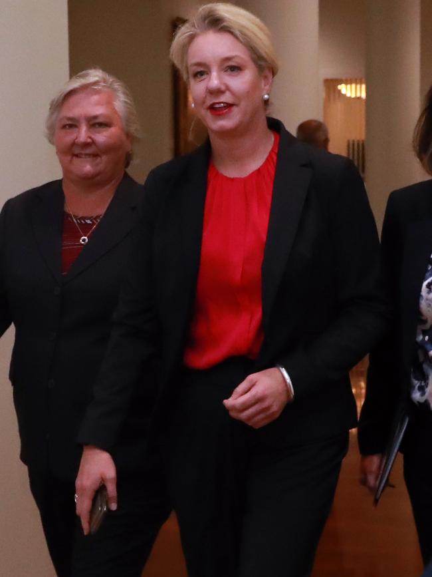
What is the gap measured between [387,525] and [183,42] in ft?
10.7

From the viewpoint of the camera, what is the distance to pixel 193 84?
232 centimetres

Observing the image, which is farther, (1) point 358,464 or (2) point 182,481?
(1) point 358,464

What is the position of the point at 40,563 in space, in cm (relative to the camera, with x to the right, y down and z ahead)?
(-66, 103, 386)

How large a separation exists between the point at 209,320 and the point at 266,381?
0.24 metres

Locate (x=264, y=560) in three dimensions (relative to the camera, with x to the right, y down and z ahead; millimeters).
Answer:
(104, 589, 2221)

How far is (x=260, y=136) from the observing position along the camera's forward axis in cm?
234

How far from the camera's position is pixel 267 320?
7.20ft

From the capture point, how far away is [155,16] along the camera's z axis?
9484mm

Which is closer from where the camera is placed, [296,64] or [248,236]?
[248,236]

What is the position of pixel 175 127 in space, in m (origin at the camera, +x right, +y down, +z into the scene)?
(-0.39, -1.57, 10.02)

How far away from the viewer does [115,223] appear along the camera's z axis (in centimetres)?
294

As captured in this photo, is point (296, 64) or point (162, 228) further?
point (296, 64)

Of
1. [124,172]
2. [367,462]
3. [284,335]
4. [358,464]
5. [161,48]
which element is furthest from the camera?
[161,48]

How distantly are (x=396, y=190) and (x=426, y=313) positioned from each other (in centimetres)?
35

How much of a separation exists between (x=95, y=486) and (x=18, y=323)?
0.84 metres

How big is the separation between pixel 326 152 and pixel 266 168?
17cm

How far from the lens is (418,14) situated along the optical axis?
1195cm

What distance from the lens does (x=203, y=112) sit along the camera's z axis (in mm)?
2307

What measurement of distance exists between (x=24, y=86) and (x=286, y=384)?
1910 millimetres

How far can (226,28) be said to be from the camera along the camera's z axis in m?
2.25

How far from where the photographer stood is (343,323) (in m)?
2.28

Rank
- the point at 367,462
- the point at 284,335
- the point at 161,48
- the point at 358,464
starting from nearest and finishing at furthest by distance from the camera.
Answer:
the point at 284,335 → the point at 367,462 → the point at 358,464 → the point at 161,48
